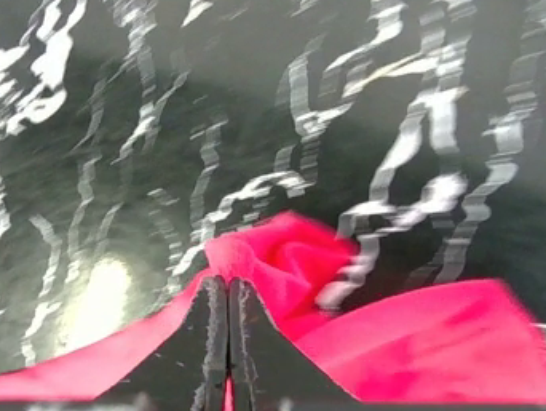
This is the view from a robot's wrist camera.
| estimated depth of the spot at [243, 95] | 32.9 cm |
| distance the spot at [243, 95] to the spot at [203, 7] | 5.4 cm |
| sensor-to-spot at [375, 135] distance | 31.9 cm |
